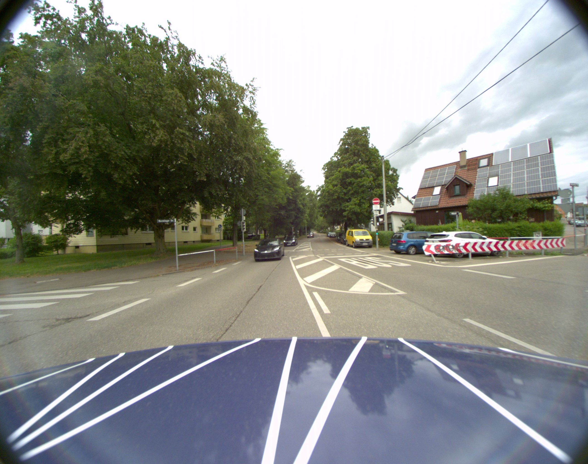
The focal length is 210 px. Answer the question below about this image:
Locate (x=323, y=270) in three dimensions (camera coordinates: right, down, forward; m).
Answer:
(1.37, 1.75, 10.07)

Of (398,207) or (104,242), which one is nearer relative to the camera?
(104,242)

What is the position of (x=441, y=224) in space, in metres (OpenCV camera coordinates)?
(15.26, -1.02, 21.52)

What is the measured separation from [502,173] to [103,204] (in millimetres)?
33592

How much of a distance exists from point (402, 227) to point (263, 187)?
19242 mm

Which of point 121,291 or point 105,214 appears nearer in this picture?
point 121,291

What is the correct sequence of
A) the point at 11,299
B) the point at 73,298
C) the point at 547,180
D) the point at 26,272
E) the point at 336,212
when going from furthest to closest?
the point at 336,212 > the point at 547,180 > the point at 26,272 > the point at 11,299 > the point at 73,298

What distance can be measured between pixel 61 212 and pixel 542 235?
34.5 m

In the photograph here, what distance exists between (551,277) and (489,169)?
19729 millimetres

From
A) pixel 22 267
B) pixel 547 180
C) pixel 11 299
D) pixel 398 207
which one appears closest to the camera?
pixel 11 299

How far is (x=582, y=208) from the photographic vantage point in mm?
17272

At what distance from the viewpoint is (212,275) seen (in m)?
10.1

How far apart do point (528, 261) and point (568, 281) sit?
5.23m

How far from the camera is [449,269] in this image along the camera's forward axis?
8.88 metres

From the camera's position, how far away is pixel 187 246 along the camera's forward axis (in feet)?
101

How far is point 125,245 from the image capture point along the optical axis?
2529cm

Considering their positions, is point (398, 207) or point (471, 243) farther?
point (398, 207)

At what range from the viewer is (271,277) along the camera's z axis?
28.3 ft

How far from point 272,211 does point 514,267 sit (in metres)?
29.8

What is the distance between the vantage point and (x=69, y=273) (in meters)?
12.4

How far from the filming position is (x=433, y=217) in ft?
72.6

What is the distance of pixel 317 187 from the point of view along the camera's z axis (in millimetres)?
34591

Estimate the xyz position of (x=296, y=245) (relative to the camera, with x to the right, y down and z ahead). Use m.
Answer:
(0.26, 1.70, 31.30)
